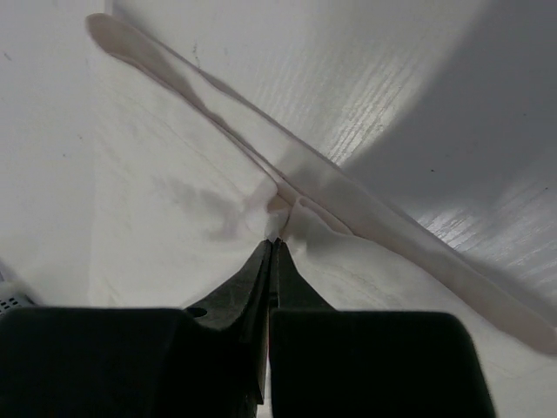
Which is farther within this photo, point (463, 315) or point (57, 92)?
point (57, 92)

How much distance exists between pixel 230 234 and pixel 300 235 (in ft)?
0.171

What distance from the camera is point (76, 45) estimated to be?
0.623 ft

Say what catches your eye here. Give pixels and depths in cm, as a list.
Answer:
- white hem [287, 205]: 15.9 cm

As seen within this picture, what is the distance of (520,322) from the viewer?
12.7 centimetres

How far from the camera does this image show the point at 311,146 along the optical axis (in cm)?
14.0

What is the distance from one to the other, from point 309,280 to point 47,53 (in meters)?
0.210

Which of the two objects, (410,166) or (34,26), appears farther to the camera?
(34,26)

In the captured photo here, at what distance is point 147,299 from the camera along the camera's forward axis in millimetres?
299

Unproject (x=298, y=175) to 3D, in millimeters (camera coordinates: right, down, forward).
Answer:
(6, -14, 148)

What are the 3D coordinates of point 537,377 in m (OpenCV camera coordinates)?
(0.101, 0.069, 0.136)

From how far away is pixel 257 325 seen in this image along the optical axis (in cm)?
4.0

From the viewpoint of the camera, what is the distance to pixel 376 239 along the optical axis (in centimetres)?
14.2

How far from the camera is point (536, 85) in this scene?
92 millimetres

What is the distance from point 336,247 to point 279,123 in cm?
5.8

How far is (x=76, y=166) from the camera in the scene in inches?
10.48

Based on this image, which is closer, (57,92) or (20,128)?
(57,92)

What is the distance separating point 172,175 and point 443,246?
0.469 feet
